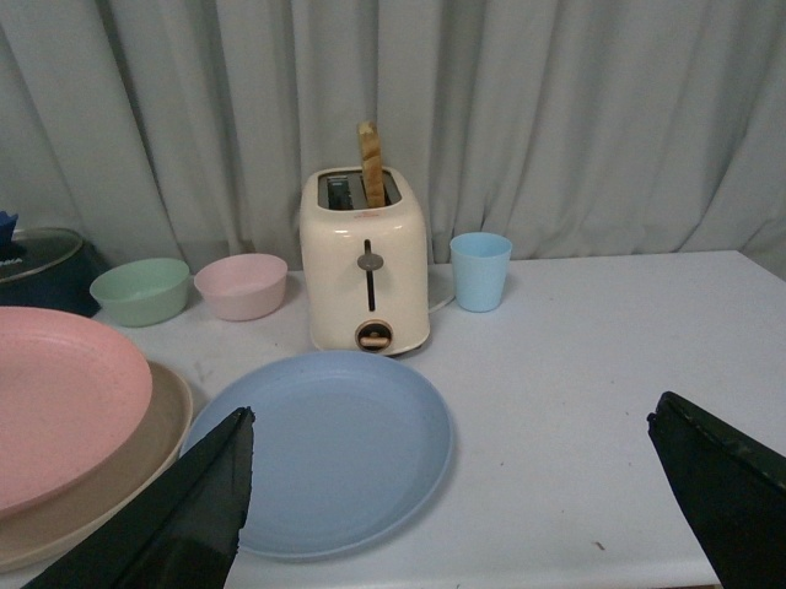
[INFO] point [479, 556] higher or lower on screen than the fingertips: lower
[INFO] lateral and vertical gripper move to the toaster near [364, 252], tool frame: 3.8 cm left, 12.8 cm down
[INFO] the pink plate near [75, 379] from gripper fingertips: 44.3 cm
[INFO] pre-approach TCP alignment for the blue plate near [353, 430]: 4.6 cm left, 26.0 cm down
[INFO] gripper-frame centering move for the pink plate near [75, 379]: 29.2 cm left, 20.7 cm down
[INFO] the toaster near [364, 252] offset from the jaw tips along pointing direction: 35.9 cm
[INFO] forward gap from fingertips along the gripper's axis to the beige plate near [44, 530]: 14.6 cm
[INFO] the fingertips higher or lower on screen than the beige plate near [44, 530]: higher
